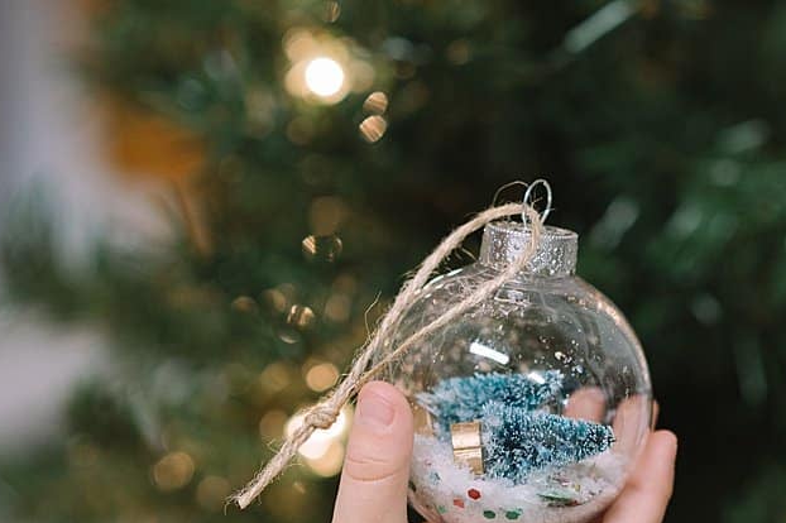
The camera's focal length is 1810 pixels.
camera-to-twine bow at column 387, row 329 distance - 467 mm.
the silver ornament cap at column 516, row 243 depth from viewpoint - 472 mm.
3D dist the snow globe ornament at column 521, row 394 to the twine bow at column 387, row 329 - 38 mm.
closer to camera (the snow globe ornament at column 521, row 394 vs the spot at pixel column 293, row 156) - The snow globe ornament at column 521, row 394.
distance the spot at pixel column 570, row 317 to the silver ornament cap at column 516, row 243 - 24 mm.
